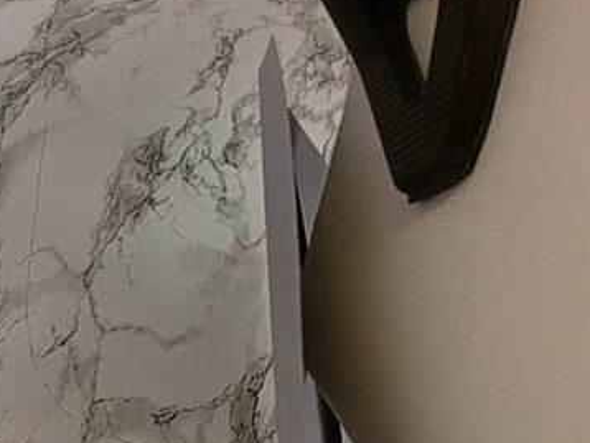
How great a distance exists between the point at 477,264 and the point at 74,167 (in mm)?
315

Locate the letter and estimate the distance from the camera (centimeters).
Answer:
[575, 349], 7.2 centimeters

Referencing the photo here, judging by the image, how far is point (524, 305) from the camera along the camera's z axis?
79 mm

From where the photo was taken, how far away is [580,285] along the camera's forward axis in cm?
7.2

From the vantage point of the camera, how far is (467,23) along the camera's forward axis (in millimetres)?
83

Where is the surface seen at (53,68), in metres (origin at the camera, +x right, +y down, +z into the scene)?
(-0.186, -0.121, 0.395)

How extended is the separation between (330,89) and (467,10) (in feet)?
1.220

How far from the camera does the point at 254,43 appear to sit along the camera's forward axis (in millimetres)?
463

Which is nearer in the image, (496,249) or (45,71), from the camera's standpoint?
(496,249)

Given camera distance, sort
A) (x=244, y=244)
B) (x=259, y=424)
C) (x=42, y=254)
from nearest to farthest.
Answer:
(x=259, y=424)
(x=42, y=254)
(x=244, y=244)

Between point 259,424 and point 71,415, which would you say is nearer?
point 71,415

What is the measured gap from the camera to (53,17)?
432 mm

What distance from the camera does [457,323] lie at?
0.090 m

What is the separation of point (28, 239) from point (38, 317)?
0.052 meters

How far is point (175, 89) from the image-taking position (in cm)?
40.7

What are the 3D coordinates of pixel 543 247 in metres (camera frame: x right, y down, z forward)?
(0.037, 0.003, 0.077)

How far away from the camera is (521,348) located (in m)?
0.079
